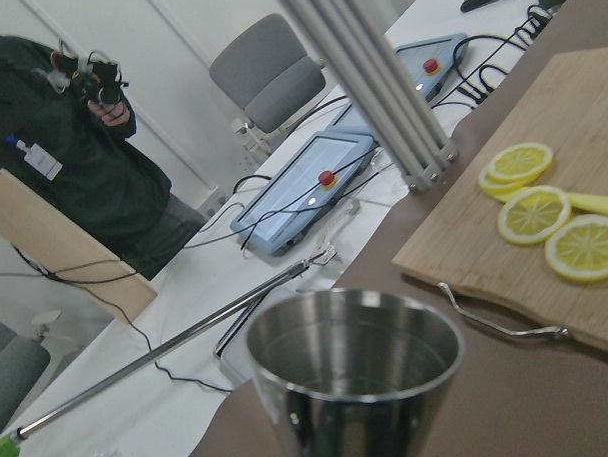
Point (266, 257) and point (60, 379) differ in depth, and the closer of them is point (266, 257).
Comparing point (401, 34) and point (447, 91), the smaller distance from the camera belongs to point (447, 91).
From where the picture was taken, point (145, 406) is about 76.2 cm away.
